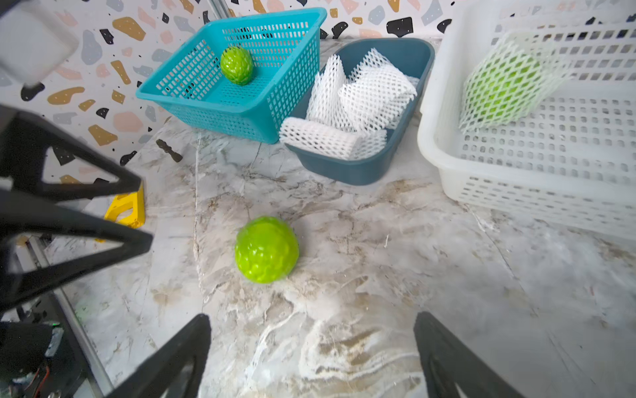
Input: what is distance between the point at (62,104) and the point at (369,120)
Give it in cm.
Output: 65 centimeters
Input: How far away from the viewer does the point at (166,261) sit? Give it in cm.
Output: 35 centimeters
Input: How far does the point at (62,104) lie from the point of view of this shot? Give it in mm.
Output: 484 millimeters
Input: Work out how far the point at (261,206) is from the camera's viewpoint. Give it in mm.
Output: 354 millimeters
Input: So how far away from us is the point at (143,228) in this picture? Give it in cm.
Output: 41 centimeters
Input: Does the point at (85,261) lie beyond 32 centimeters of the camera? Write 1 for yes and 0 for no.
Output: 0
